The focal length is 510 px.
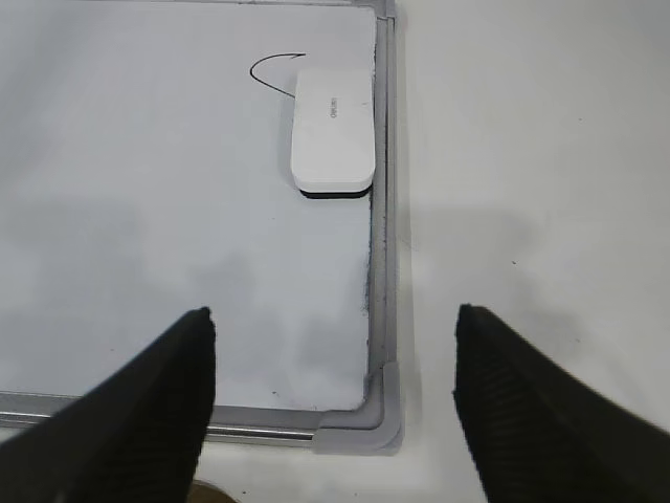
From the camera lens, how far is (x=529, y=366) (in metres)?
0.090

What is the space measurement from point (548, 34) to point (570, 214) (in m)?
0.217

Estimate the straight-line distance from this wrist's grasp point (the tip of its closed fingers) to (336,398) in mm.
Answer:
183

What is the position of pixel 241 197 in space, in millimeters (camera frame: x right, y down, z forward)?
(-72, -26, 382)

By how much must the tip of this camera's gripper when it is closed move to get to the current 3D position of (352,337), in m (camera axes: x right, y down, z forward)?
(0.010, 0.039, 0.191)

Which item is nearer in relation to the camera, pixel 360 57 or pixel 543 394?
pixel 543 394

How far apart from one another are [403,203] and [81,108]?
28.9cm

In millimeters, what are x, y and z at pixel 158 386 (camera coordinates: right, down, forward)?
(-30, 26, 86)

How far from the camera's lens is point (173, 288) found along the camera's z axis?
1.110 feet

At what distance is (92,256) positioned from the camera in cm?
35.5

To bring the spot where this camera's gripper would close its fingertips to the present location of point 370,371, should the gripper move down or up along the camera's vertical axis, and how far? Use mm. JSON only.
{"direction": "down", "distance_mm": 54}

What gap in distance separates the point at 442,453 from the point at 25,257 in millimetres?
300

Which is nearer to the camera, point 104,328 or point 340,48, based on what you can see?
point 104,328

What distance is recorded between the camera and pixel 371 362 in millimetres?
298

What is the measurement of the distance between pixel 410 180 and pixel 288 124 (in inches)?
4.51

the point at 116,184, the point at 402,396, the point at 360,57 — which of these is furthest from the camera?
the point at 360,57

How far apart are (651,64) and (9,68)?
587mm

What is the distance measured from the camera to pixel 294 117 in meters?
0.393

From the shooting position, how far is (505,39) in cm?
49.0

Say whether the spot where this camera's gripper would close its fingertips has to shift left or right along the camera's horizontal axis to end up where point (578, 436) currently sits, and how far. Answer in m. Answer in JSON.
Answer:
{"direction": "right", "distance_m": 0.034}

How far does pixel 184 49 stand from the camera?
0.489 m

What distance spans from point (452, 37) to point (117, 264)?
36.3 centimetres

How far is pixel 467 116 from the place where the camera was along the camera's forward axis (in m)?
0.431

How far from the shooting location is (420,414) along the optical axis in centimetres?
29.2

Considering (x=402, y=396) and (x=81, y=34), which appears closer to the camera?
(x=402, y=396)

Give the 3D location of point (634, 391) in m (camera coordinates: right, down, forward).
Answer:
(0.170, 0.091, 0.296)

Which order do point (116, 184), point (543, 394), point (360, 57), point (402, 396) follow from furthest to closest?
point (360, 57)
point (116, 184)
point (402, 396)
point (543, 394)
